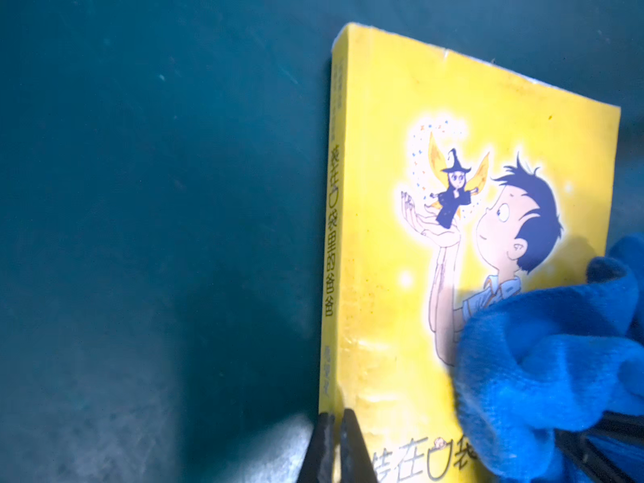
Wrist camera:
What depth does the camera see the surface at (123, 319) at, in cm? Approximately 8.5 cm.
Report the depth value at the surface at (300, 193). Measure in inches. Its depth is about 4.0 in.
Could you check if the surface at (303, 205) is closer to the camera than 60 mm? no
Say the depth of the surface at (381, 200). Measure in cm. That's 10.1 cm.
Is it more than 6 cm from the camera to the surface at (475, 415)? yes
